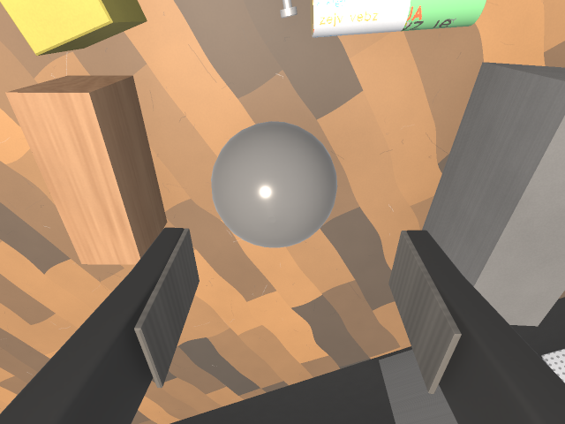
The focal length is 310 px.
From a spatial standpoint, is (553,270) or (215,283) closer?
(553,270)

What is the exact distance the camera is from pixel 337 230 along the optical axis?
8.37 inches

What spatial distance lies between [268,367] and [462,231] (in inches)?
8.66

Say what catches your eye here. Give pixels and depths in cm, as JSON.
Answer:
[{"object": "block", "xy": [94, 163], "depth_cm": 14.3}, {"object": "ball", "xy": [274, 185], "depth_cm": 12.8}, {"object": "battery", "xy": [390, 15], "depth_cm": 13.0}]

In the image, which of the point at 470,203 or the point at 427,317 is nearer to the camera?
the point at 427,317

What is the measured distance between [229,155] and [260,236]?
38mm

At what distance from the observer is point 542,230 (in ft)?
0.45

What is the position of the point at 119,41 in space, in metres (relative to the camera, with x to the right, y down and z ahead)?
(-0.080, -0.084, 0.154)

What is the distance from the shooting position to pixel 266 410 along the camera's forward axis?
1868 mm

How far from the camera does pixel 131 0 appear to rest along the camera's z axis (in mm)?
139

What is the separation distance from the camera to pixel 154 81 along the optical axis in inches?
6.45

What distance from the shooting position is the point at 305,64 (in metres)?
0.16

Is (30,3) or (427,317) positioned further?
(30,3)

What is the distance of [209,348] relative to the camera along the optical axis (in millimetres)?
284

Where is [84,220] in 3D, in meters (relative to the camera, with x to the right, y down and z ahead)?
(-0.101, 0.004, 0.159)

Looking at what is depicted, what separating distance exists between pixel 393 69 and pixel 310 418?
7.229 ft

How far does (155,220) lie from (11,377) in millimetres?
278

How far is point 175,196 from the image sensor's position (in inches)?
7.89
